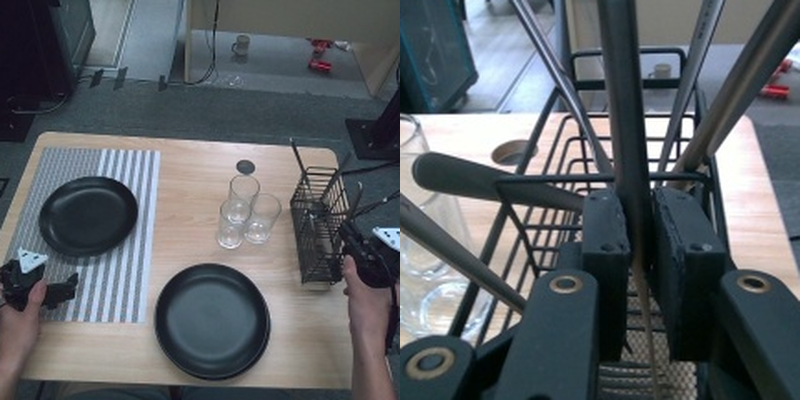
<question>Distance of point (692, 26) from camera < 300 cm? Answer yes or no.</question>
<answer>yes</answer>
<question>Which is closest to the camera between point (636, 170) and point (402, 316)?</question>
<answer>point (636, 170)</answer>
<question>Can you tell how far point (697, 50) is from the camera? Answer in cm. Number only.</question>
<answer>21.5</answer>
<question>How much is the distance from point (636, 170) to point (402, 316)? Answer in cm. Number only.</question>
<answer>20.1</answer>
